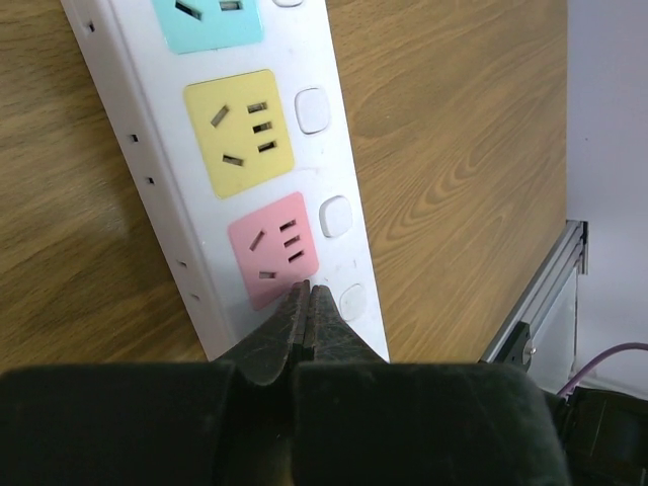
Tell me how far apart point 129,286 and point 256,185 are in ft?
0.184

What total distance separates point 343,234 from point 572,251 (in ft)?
1.695

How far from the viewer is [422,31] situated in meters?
0.233

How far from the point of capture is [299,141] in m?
0.140

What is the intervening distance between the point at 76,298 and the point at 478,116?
0.943 ft

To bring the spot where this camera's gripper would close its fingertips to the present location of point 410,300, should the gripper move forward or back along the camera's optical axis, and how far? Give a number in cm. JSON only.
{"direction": "forward", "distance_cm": 11.9}

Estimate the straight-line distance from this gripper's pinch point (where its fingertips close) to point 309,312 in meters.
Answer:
0.034

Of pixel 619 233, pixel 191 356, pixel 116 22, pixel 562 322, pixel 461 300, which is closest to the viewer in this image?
pixel 116 22

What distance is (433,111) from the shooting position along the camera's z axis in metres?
0.255

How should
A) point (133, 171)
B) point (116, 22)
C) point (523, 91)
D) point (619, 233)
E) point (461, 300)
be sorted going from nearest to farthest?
1. point (116, 22)
2. point (133, 171)
3. point (461, 300)
4. point (523, 91)
5. point (619, 233)

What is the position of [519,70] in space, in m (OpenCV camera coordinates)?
(0.169, -0.156, 0.344)

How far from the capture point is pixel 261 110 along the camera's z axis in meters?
0.127

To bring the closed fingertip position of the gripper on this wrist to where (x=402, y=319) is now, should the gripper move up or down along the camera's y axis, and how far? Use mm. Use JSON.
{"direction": "down", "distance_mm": 31}

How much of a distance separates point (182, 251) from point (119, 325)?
0.038 m

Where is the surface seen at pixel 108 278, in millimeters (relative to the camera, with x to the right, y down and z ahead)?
(-72, 10, 130)

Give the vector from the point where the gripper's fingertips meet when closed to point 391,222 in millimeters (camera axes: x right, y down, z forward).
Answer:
(45, -32, 90)

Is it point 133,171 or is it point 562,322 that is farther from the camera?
point 562,322

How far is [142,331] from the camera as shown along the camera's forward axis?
0.141 meters

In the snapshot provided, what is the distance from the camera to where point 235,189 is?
0.125m

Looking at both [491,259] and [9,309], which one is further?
[491,259]

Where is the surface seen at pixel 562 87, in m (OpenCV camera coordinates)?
(0.260, -0.178, 0.433)

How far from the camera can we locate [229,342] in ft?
0.438

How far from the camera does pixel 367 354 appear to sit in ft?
0.273

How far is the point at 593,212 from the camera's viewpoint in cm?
53.6

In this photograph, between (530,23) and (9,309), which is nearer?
(9,309)

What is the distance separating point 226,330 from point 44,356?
0.055 m

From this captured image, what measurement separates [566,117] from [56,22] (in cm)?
50.6
